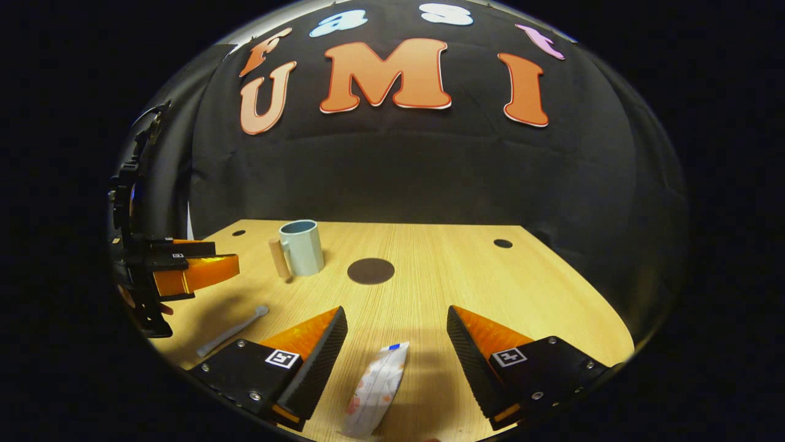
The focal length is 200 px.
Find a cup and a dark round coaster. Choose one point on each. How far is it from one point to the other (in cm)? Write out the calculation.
Cup: at (295, 249), depth: about 30.5 cm
Dark round coaster: at (371, 271), depth: about 35.3 cm
Offset in the image plane: about 13.6 cm
Depth offset = 35.3 - 30.5 = 4.8 cm
Distance = sqrt(offset in the image plane^2 + depth offset^2) = sqrt(13.6^2 + 4.8^2) = 14.4 cm
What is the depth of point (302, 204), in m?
0.604
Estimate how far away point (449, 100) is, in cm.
38.6
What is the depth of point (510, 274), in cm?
32.0
